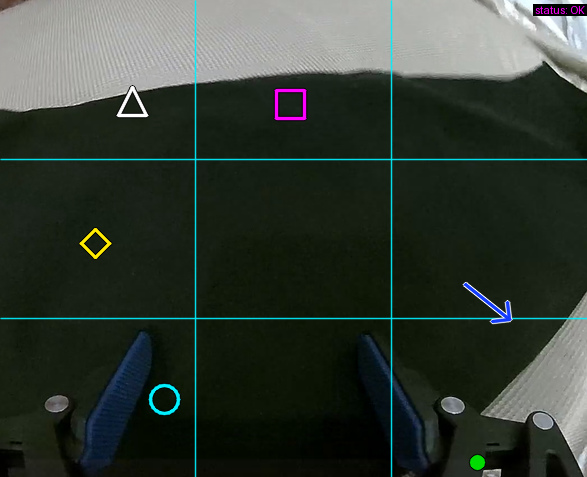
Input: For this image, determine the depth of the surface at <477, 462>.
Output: 0.053 m.
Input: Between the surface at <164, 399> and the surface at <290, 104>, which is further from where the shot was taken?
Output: The surface at <290, 104>.
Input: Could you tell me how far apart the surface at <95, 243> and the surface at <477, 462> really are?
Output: 0.145 m.
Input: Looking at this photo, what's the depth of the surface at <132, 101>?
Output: 0.160 m.
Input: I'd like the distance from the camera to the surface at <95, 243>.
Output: 0.122 m.
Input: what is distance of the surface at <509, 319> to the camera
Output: 0.131 m.
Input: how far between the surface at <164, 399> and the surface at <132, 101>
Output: 0.148 m.
